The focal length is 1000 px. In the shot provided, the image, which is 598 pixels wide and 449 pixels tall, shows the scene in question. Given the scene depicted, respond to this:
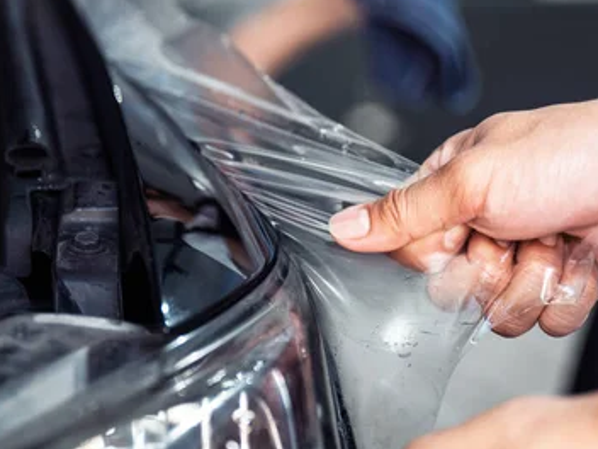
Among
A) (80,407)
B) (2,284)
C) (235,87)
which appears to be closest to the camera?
(80,407)

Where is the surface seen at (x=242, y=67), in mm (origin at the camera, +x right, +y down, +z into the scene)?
(-43, -118, 749)

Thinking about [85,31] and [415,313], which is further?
[85,31]

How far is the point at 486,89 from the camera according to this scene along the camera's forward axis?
1.18m

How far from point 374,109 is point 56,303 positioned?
2.93 feet

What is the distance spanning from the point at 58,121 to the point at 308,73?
19.4 inches

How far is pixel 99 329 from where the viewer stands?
1.39 feet

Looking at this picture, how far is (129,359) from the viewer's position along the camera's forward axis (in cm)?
41

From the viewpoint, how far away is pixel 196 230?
21.7 inches

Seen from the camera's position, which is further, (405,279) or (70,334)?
(405,279)

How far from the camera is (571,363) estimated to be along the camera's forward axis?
1226 mm

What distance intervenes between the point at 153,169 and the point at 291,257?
0.38 feet

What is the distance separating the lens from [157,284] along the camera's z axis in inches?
19.3

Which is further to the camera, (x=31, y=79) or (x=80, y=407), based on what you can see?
(x=31, y=79)

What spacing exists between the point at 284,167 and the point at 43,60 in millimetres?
222

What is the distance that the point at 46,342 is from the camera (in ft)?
1.35

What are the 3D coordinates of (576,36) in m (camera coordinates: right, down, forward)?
(0.57, -0.38, 2.05)

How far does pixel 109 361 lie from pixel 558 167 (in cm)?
27

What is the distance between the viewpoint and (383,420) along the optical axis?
524 mm

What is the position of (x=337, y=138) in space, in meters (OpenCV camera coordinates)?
(0.02, -0.06, 0.65)

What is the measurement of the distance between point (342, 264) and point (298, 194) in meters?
0.06

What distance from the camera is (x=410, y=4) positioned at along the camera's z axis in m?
0.97

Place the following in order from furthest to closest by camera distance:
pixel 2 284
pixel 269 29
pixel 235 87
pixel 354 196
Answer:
pixel 269 29, pixel 235 87, pixel 354 196, pixel 2 284
